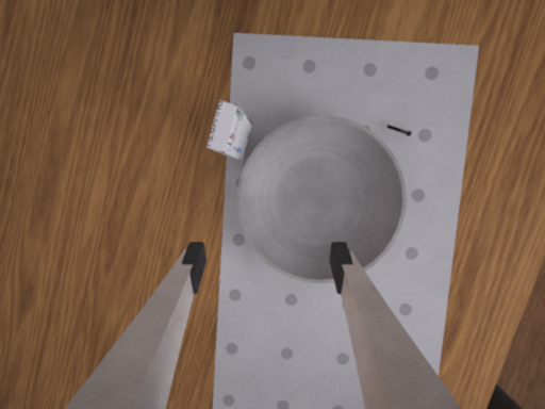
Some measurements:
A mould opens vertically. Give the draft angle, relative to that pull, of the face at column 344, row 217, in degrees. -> 90
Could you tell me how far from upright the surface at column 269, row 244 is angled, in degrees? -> 44
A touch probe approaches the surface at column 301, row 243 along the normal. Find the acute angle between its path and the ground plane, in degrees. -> 65
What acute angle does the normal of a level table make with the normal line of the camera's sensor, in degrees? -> 5
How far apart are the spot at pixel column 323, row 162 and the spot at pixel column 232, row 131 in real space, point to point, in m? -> 0.100
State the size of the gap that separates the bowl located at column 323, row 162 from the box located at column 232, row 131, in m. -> 0.008
